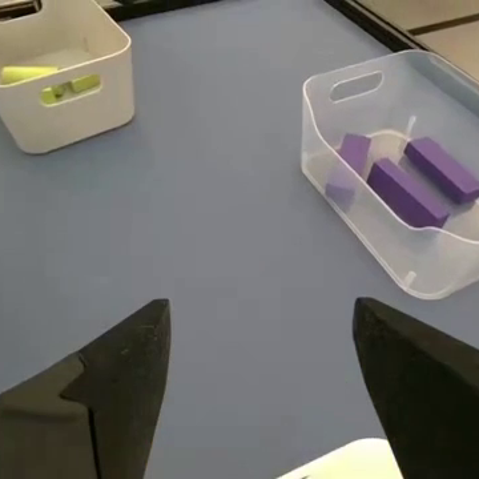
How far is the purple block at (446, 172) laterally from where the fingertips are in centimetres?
Right 18.7 centimetres
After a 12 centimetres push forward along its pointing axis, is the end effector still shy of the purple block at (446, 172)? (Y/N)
Y
